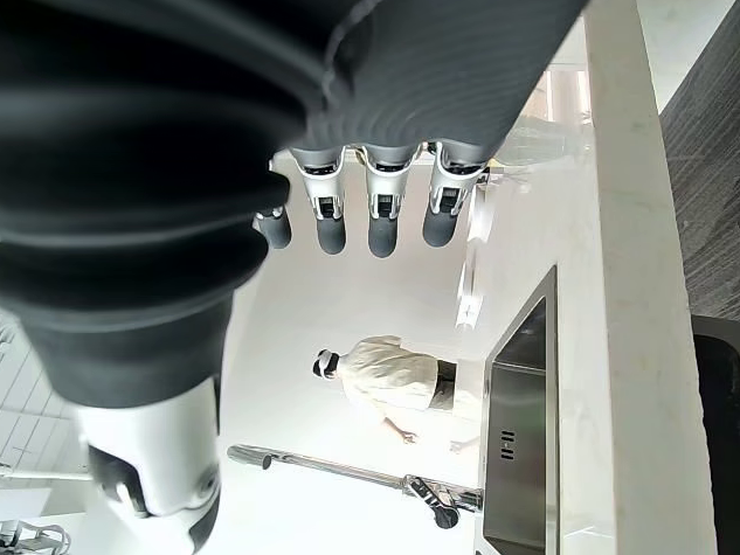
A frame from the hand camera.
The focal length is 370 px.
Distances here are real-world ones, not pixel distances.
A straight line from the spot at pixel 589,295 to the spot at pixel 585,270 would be 1.0 inches long.
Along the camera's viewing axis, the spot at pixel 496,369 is 25.9 inches out.
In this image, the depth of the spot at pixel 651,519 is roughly 8.3 inches.
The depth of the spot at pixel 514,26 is 2.7 inches.
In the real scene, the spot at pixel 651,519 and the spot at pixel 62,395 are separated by 11.4 inches, point to point.
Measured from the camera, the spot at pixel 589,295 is 11.2 inches away.
